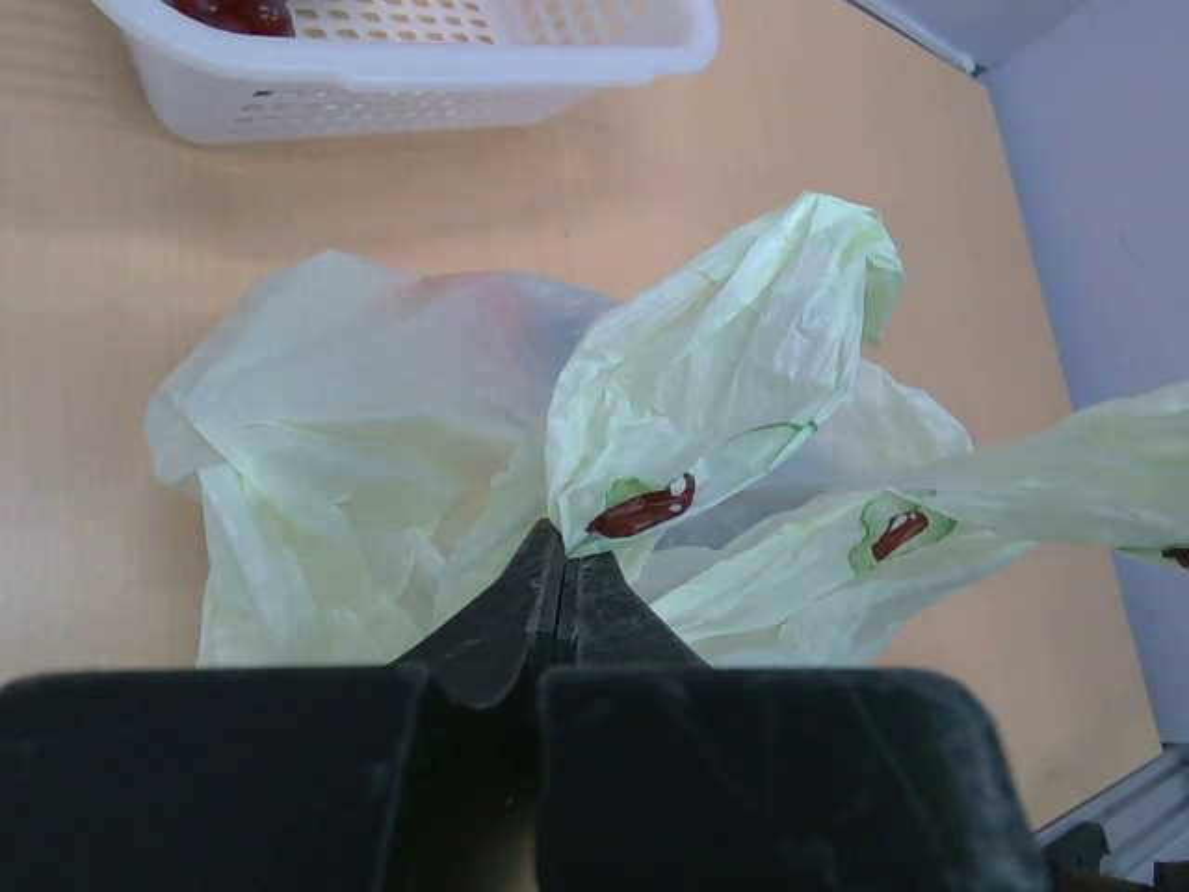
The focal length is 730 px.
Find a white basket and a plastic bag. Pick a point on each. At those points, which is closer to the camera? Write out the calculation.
White basket: at (368, 65), depth ≈ 22.9 cm
Plastic bag: at (374, 428), depth ≈ 27.4 cm
Compare the depths: 22.9 < 27.4
Closer to the camera: white basket
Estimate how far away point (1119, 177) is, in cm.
71.9
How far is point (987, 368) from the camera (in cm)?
64.4
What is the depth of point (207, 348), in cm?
26.7
